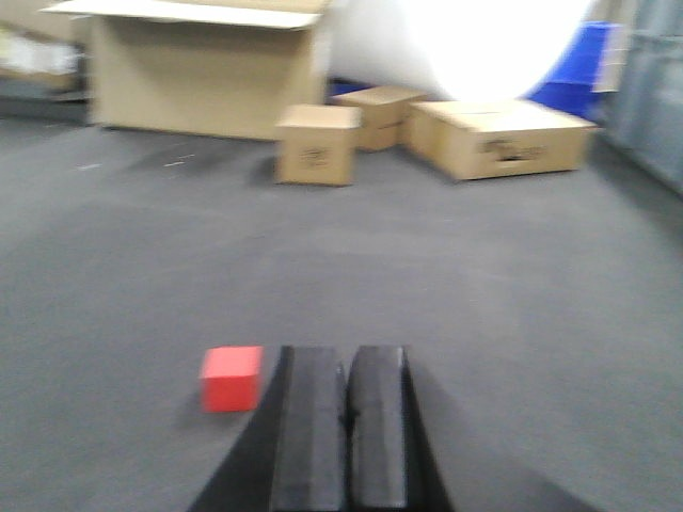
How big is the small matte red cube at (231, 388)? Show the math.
Real size: about 4.9 cm
Opposite edges: (231, 347), (231, 411)
Size in pixels = 411 - 347 = 64 px
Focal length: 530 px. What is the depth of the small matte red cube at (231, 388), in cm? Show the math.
Depth = focal length * real size / size in pixels = 530 * 4.9 / 64 = 40.6 cm
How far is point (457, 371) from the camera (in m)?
0.463
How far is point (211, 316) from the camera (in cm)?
52.5
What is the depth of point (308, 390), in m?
0.098
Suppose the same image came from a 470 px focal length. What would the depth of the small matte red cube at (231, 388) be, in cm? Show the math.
Depth = focal length * real size / size in pixels = 470 * 4.9 / 64 = 36.0 cm
